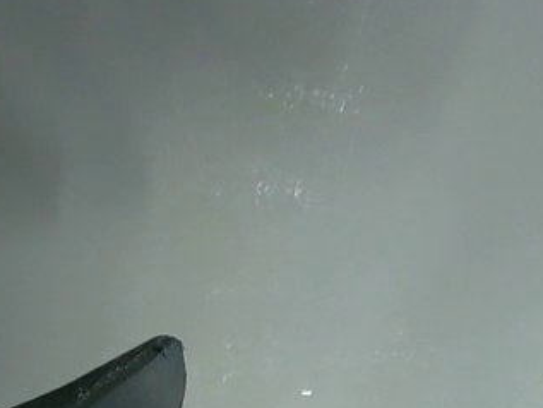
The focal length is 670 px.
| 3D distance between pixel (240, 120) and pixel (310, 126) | 2 centimetres |
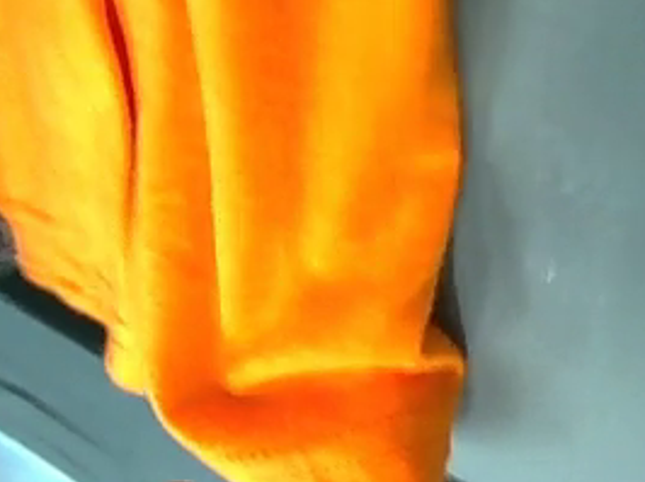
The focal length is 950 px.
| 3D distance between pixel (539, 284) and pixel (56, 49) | 11 centimetres |
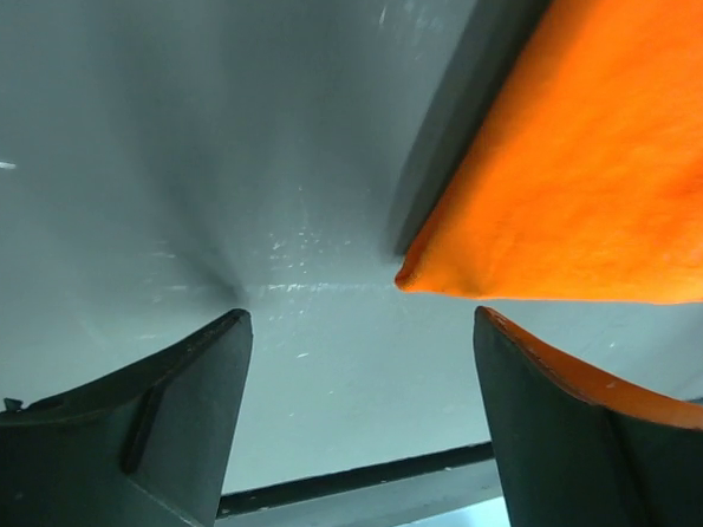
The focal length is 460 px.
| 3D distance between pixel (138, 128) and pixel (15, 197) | 3 centimetres |
